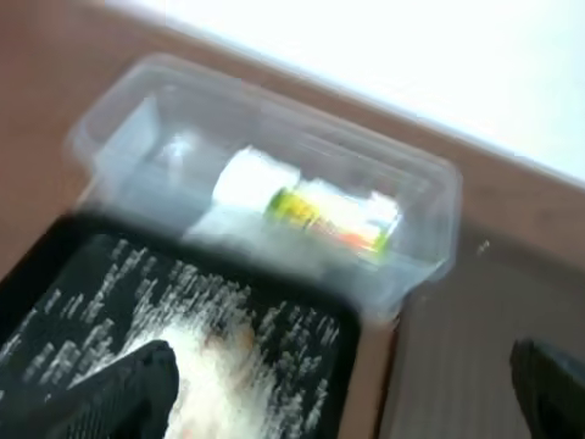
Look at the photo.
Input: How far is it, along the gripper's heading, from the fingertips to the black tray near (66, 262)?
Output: About 8.6 in.
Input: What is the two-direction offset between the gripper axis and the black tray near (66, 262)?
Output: It's 9.4 in left and 4.4 in down.
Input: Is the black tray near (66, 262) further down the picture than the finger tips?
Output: No.
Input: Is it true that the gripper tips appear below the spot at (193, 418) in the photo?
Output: No.
